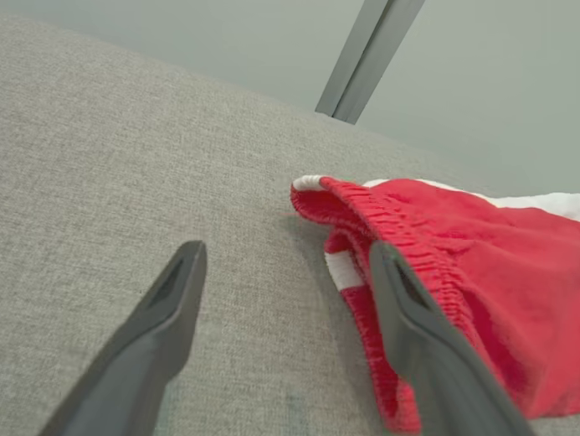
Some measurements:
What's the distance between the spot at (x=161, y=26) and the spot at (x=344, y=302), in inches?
Close to 20.4 inches.

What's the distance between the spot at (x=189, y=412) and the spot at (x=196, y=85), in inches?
Close to 9.6 inches.

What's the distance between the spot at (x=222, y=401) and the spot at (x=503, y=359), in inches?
Close to 5.1 inches.

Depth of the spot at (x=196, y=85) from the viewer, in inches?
Estimated at 12.1 inches.

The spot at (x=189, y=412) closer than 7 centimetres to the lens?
no

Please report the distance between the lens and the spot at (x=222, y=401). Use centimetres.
Maybe 13.6 centimetres.

